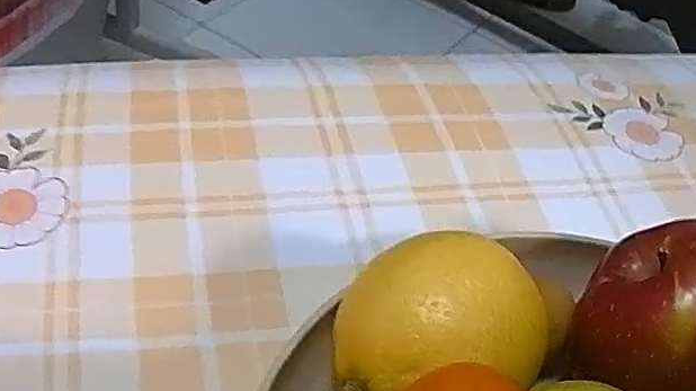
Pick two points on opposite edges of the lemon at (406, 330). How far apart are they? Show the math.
Real size ≈ 5.8 cm
Edge pixels: (333, 351), (540, 292)
Size in pixels = sqrt((540 - 333)^2 + (351 - 292)^2) = 215 px
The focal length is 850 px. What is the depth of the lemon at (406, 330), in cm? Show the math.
Distance = focal length * real size / size in pixels = 850 * 5.8 / 215 = 22.9 cm
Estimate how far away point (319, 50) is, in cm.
119.7
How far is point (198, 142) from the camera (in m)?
0.314
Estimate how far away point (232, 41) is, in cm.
117.0
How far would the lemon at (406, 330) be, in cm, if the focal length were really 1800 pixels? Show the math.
Distance = focal length * real size / size in pixels = 1800 * 5.8 / 215 = 48.6 cm
